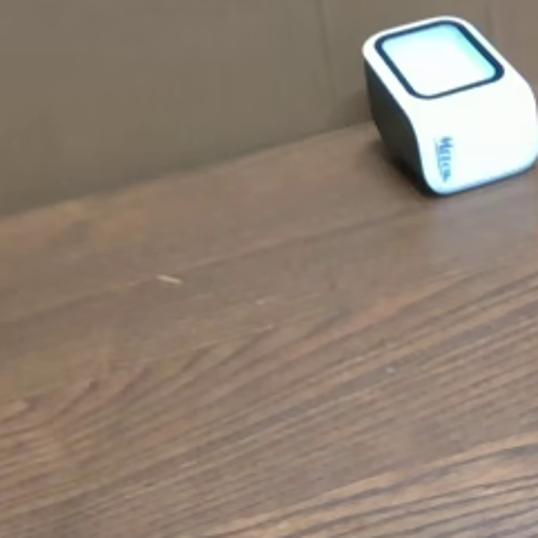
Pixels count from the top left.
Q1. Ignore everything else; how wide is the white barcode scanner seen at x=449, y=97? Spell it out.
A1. One hundred six millimetres

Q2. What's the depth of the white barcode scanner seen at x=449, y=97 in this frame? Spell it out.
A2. Four hundred ninety-one millimetres

